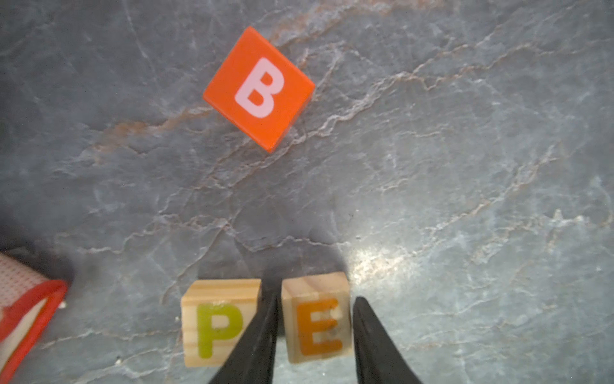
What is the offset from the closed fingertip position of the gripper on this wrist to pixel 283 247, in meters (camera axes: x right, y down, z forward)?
(-0.012, -0.025, 0.004)

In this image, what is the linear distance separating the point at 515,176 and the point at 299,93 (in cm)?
11.1

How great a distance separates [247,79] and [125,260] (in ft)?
0.29

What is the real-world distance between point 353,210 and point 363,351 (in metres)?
0.05

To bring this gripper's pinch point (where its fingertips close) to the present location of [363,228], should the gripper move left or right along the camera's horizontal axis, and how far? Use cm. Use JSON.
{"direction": "right", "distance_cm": 2.6}

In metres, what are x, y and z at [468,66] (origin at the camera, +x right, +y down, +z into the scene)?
(0.072, -0.052, 0.096)

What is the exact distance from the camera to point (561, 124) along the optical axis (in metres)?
0.10

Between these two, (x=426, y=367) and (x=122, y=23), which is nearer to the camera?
(x=122, y=23)

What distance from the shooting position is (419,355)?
0.371 ft

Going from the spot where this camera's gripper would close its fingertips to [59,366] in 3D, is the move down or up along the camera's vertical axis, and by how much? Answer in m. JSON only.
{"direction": "down", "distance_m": 0.025}

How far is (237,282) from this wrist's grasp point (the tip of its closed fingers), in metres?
0.03

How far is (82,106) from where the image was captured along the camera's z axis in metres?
0.09

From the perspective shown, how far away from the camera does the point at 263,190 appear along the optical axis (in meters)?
0.10

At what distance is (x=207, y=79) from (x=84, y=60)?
0.150 feet

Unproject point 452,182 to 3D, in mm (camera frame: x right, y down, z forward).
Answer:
(69, -3, 103)

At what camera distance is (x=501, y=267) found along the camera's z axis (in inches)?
4.36

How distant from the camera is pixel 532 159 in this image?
10.5cm

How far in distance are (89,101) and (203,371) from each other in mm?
122

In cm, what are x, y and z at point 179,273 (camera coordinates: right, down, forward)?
(-5.8, 3.5, 9.7)

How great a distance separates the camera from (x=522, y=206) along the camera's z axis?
107 mm

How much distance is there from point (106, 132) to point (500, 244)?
0.613 feet

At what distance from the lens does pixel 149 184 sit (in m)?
0.09

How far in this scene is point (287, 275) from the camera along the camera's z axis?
0.332ft
